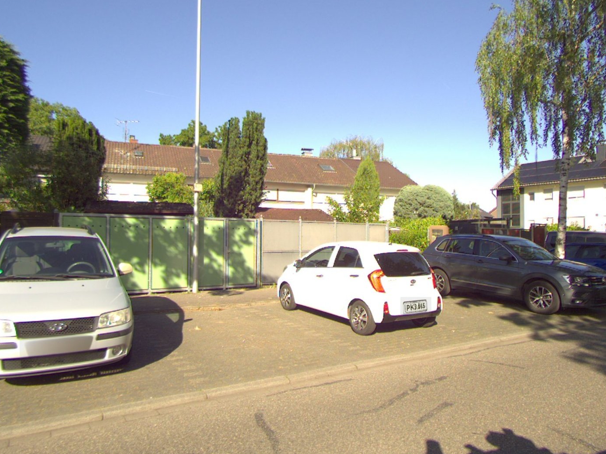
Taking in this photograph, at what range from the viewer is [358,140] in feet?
155

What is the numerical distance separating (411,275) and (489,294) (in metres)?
4.31

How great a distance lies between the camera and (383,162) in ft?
136

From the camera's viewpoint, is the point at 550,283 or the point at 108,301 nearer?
the point at 108,301

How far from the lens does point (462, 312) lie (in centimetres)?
965

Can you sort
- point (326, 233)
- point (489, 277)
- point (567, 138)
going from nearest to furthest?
point (489, 277), point (567, 138), point (326, 233)

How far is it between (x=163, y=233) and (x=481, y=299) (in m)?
8.42

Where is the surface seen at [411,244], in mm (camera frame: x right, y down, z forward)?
(3923, 604, 16052)

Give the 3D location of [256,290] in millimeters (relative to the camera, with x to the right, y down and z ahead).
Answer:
(-1309, 1694, 11902)

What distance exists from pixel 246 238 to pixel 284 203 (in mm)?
21016

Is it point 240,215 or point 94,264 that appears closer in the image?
point 94,264

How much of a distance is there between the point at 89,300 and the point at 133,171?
25515mm

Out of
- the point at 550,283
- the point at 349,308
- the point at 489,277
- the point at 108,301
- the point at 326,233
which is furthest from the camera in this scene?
the point at 326,233

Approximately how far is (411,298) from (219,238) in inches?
231

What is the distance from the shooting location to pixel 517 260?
10180mm

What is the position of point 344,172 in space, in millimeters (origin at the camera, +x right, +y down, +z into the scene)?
(3482, -4529, 36960)

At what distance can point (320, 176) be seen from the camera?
34.7 metres

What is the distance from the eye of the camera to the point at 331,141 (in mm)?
46943

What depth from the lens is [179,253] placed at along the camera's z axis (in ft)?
35.4

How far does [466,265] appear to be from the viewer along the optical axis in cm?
1107

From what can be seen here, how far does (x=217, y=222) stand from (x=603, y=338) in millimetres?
8458

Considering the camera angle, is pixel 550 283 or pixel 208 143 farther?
pixel 208 143

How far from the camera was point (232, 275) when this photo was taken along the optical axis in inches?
458
